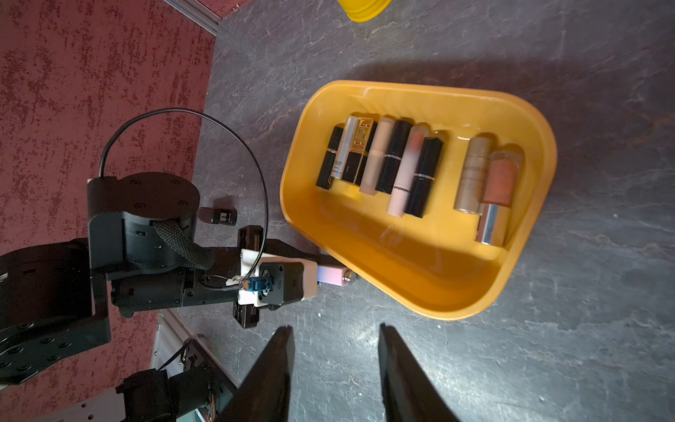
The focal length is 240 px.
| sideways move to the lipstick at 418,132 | right: 8.9 cm |
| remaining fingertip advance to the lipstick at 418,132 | 19.5 cm |
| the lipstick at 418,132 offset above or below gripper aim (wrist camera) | up: 4.1 cm |
